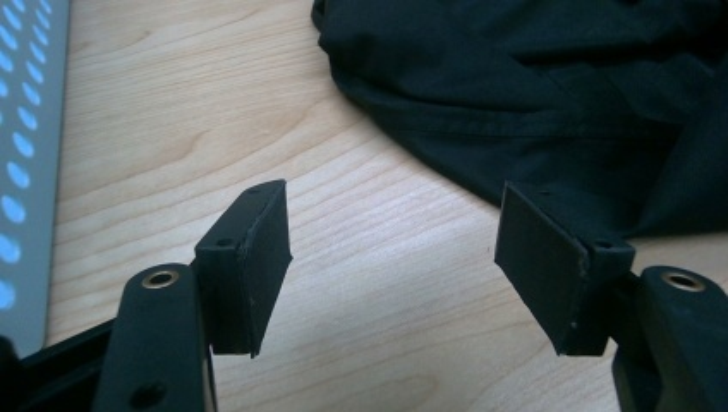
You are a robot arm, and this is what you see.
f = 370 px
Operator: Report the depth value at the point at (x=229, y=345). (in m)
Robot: About 0.074 metres
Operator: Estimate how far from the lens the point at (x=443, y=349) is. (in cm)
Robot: About 12.1 centimetres
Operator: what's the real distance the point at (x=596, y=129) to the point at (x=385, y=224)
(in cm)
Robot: About 10.6 centimetres
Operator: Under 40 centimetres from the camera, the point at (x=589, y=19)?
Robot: Yes
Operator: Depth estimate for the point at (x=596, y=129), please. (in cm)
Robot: About 16.6 centimetres
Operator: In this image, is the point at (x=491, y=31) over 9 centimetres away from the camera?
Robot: Yes
